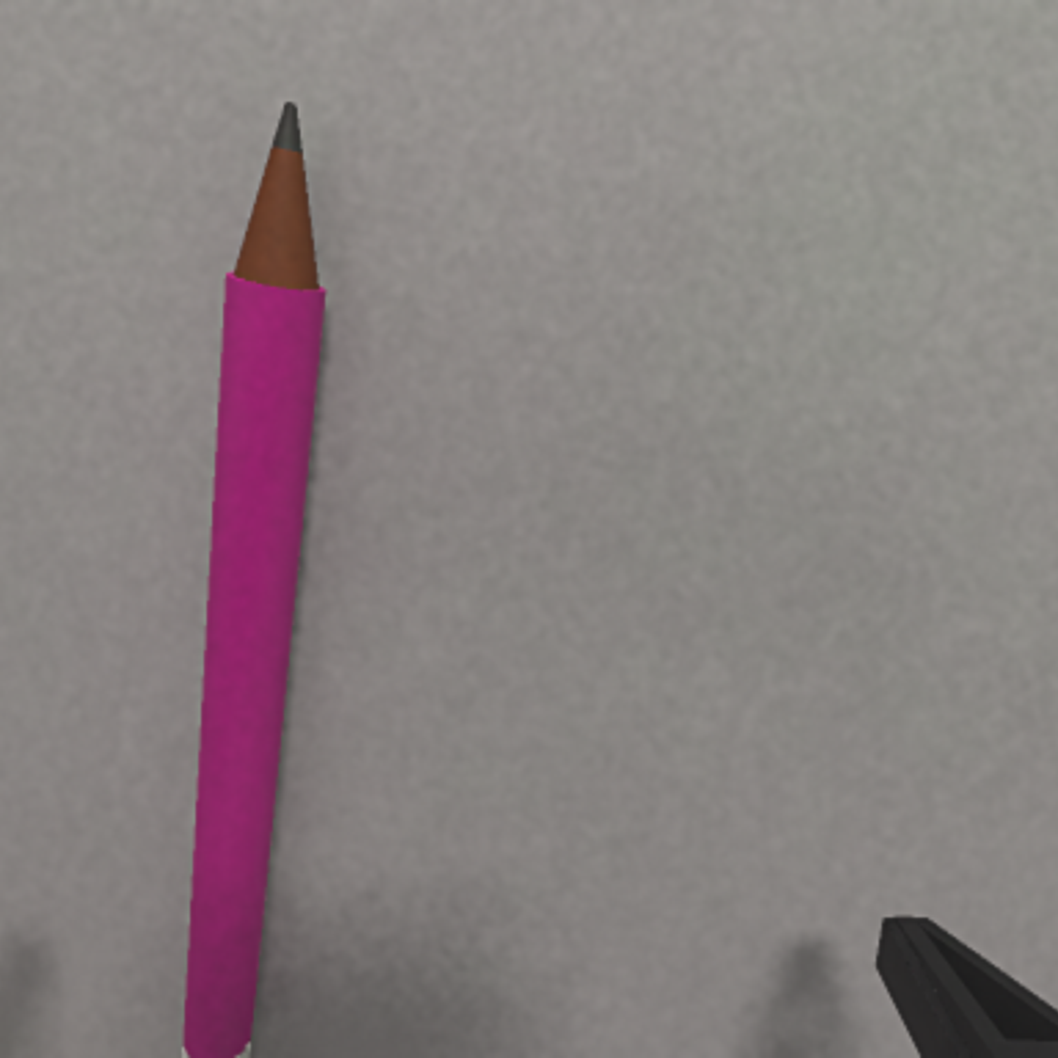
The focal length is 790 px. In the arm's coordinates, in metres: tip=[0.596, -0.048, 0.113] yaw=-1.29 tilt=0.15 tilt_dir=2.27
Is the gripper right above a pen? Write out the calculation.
Pen: pixel (252, 590)
Where the gripper would land: (446, 788)
Error right in the picture ≈ -0.020 m
Error up in the picture ≈ 0.032 m
Picture right, in the arm's axes = (cos(yaw), sin(yaw)) = (cos(-1.29), sin(-1.29)) = (0.277, -0.961)
Picture up, in the arm's axes = (-sin(yaw), cos(yaw)) = (0.961, 0.277)
Move = error right × picture right + error up × picture up = -0.020 × (0.277, -0.961) + 0.032 × (0.961, 0.277) = (0.025, 0.028) m
Goal = tip + move = (0.596, -0.048) + (0.025, 0.028) = (0.621, -0.020) m
Distance to move = √(0.025² + 0.028²) = 0.038 m
Lined up (within 0.02 m)? 0.038 ≥ 0.02, so no
